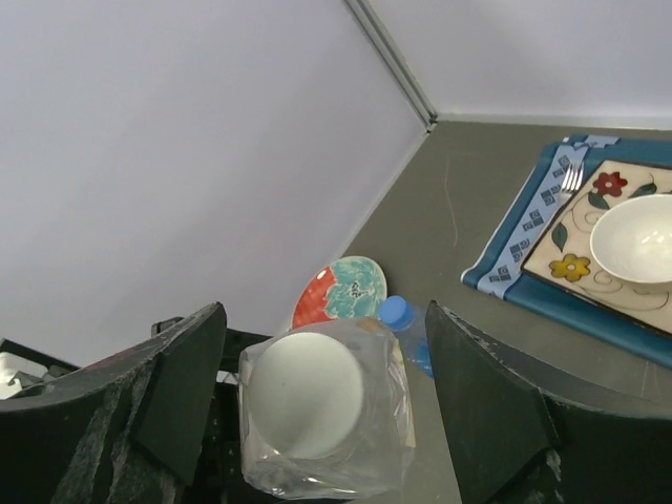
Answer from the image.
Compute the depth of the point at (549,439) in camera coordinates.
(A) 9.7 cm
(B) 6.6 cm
(B)

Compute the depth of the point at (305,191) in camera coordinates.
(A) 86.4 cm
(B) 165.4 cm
(A)

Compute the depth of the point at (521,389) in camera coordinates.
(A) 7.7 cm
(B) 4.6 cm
(A)

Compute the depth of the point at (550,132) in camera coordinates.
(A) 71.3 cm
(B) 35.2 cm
(A)

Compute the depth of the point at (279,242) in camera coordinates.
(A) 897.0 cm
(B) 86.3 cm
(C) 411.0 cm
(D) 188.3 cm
(B)

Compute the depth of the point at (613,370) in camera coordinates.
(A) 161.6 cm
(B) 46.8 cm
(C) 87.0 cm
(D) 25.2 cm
(B)

